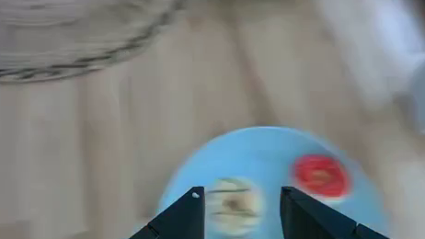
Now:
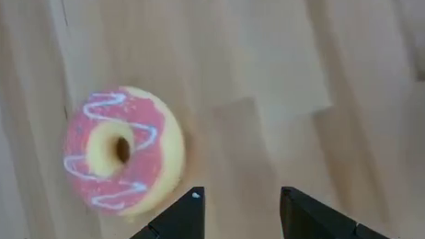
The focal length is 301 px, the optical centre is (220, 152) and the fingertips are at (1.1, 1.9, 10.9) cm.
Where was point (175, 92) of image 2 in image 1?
out of view
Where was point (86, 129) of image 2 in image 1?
out of view
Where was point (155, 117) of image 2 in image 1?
out of view
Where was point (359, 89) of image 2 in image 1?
[105, 220]
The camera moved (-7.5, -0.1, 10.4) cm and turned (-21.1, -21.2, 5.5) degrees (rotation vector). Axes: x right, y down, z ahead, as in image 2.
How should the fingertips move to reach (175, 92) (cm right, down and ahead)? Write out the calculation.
In image 1: out of view, so can't triangulate
Depth ≈ 20.0 cm
Right of the camera = (x - centre x) × depth / focal length = (175 - 220) × 20.0 / 301 = -3.0 cm
Down from the camera = (y - centre y) × depth / focal length = (92 - 152) × 20.0 / 301 = -4.0 cm
From the fingertips = (right, down, depth) - fingertips = (-3.0, -4.0, 20.0) - (1.1, 1.9, 10.9) = (-4.1, -5.9, 9.1) cm
Would the fingertips close on that exact spot? no
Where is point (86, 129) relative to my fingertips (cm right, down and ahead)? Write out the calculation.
In image 1: out of view, so can't triangulate
Depth ≈ 18.6 cm
Right of the camera = (x - centre x) × depth / focal length = (86 - 220) × 18.6 / 301 = -8.3 cm
Down from the camera = (y - centre y) × depth / focal length = (129 - 152) × 18.6 / 301 = -1.4 cm
From the fingertips = (right, down, depth) - fingertips = (-8.3, -1.4, 18.6) - (1.1, 1.9, 10.9) = (-9.4, -3.3, 7.7) cm
Would the fingertips close on that exact spot? no
